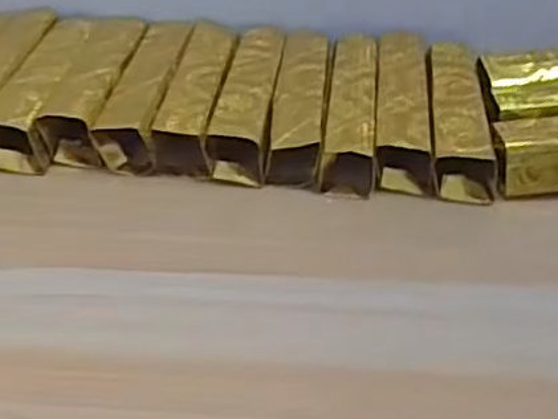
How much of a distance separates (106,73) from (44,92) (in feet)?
0.122

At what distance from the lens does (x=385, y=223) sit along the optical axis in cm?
39.6

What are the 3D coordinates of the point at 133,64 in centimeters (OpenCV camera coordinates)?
(-8.3, -8.2, 45.1)

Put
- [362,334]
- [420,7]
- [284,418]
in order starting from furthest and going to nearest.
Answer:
[420,7]
[362,334]
[284,418]

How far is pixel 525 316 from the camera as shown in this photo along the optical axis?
343 mm

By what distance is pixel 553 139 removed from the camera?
398 millimetres

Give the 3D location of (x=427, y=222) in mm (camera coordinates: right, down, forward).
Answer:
(74, 6, 398)

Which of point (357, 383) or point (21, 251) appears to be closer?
point (357, 383)

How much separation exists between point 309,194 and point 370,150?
0.039 metres

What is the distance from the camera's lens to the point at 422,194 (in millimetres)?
412

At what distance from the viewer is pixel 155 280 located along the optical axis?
1.150 feet

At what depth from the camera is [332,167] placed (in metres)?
0.404

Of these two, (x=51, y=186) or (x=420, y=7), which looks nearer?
(x=51, y=186)

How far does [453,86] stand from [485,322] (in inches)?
6.20

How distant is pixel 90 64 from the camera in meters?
0.450

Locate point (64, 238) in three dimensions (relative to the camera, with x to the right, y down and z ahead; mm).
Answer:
(-107, 14, 398)

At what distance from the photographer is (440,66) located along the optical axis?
0.464m

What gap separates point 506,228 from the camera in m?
0.396

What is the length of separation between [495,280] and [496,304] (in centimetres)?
1.8

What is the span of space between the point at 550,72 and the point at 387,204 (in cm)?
13.5

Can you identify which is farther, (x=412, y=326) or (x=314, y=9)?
(x=314, y=9)

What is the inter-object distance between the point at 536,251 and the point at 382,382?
0.120 meters

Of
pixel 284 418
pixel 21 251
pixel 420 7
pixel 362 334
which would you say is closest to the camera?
pixel 284 418
